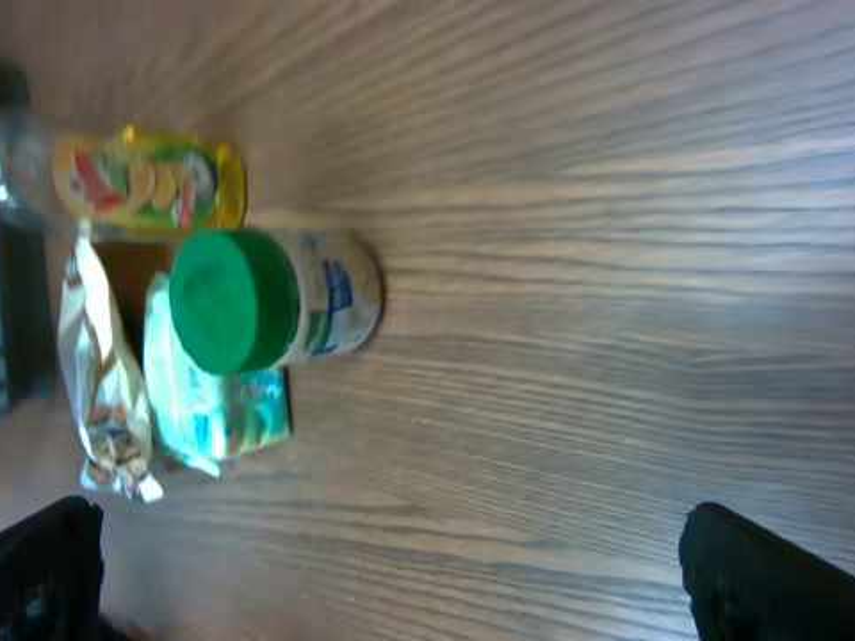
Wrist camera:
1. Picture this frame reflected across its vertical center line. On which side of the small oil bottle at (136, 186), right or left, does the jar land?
left
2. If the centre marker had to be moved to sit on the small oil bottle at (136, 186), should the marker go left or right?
left
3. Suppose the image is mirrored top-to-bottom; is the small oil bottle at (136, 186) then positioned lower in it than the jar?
yes
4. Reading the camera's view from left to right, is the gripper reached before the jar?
no
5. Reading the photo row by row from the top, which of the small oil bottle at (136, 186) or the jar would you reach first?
the small oil bottle
